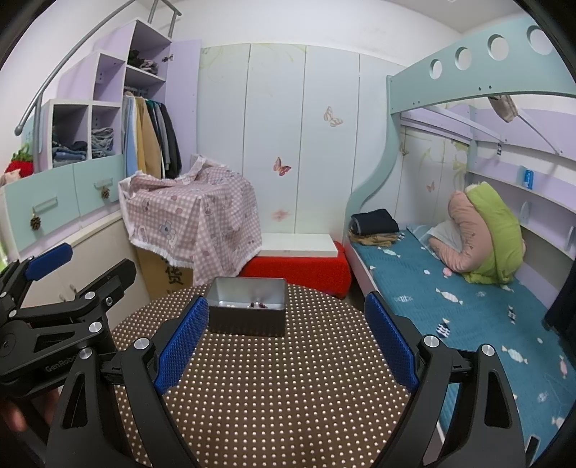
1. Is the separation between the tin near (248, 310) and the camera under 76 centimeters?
yes
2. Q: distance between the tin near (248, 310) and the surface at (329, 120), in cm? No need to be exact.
146
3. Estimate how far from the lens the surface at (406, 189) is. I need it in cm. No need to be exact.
156
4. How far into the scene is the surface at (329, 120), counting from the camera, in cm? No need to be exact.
139
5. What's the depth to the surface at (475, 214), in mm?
990
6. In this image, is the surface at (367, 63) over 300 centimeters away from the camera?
no
